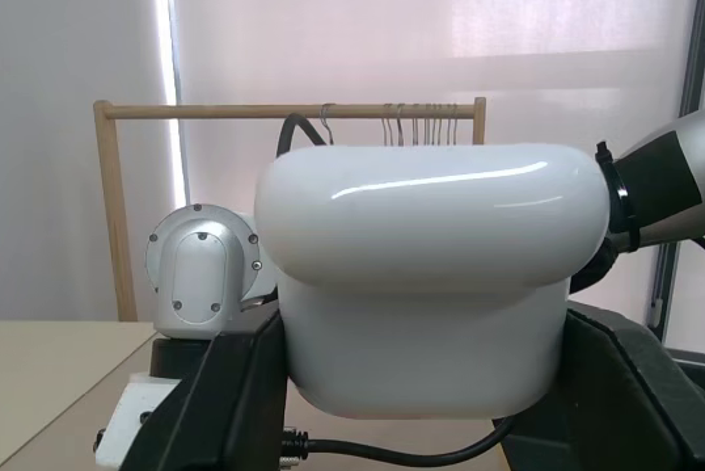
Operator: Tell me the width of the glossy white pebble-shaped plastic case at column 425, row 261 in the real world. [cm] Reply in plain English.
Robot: That'd be about 4.7 cm.
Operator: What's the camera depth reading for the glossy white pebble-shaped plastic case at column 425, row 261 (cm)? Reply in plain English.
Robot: Maybe 7.4 cm.
